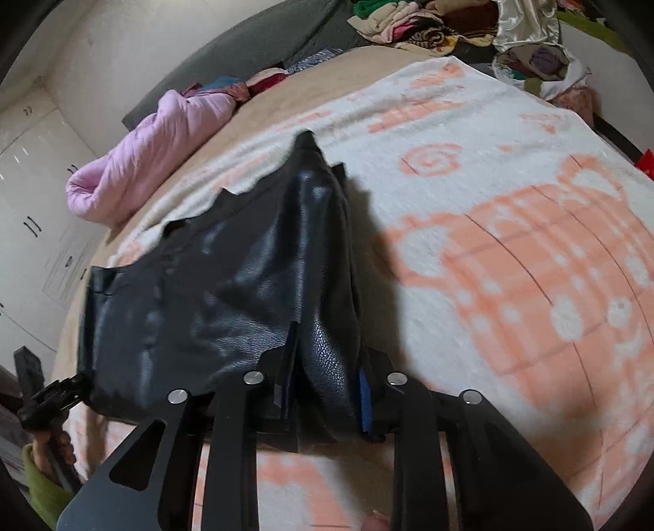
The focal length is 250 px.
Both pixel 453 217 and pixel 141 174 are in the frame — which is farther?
pixel 141 174

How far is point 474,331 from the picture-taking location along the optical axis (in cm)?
11.9

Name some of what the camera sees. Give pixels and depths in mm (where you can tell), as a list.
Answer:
- grey headboard [245, 53]
- pink quilt [155, 163]: 793 mm

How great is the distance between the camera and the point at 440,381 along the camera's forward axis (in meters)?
0.113

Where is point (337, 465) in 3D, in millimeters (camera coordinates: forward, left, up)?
(108, -6, -110)

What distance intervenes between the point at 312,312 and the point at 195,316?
4.28 inches

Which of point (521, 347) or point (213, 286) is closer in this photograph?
point (521, 347)

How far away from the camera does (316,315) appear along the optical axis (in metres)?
0.102

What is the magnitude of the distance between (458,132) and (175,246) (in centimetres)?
34.6

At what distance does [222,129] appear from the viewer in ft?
3.082

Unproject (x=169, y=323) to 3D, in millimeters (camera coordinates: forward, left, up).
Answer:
(180, 133, -47)

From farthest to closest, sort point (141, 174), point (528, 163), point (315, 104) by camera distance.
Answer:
point (141, 174)
point (315, 104)
point (528, 163)

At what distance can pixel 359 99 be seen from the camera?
42.0cm

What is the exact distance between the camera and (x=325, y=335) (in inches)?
3.78

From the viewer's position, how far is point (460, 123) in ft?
0.769

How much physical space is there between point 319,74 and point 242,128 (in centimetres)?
47.6

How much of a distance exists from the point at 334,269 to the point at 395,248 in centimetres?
7.8

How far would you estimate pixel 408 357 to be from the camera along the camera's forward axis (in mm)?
130
